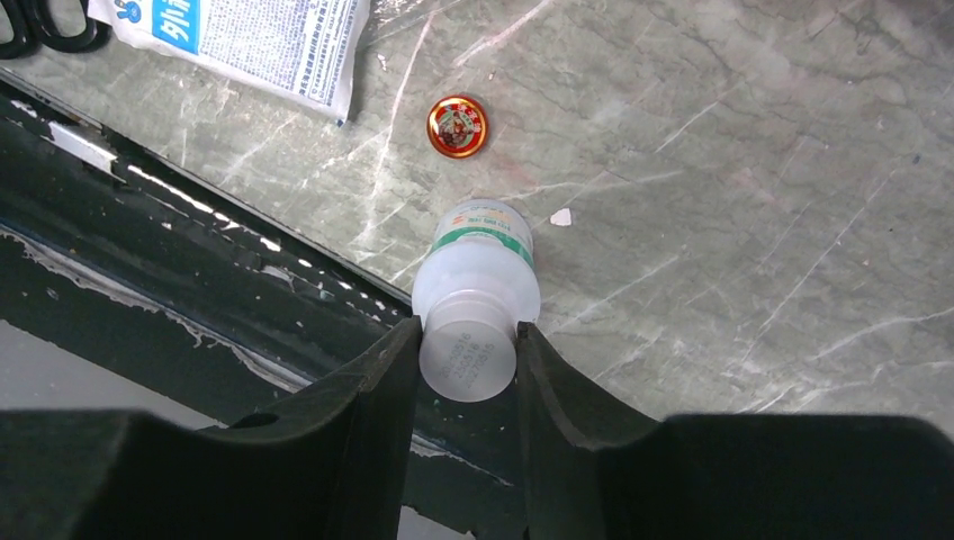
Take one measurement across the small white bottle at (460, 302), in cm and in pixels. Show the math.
Real span ≈ 4.4 cm
Edges: (413, 309), (539, 292)
Apparent span = √((539 − 413)² + (309 − 292)²) = 127 px
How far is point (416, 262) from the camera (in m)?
0.237
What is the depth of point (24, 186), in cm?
22.9
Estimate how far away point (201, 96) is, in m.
0.211
